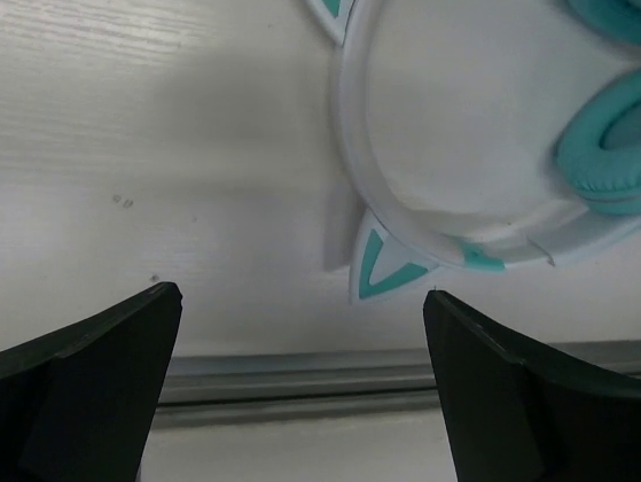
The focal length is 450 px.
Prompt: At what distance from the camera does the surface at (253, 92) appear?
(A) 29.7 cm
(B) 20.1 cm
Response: (B)

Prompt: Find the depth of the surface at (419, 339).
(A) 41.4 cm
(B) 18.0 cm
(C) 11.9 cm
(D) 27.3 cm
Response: (D)

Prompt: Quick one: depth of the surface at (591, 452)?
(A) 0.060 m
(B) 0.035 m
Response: (A)

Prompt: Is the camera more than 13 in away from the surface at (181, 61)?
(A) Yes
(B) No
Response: (B)

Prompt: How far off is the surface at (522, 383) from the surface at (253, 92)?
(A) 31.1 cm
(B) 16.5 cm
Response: (B)

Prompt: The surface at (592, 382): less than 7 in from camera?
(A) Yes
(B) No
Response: (A)

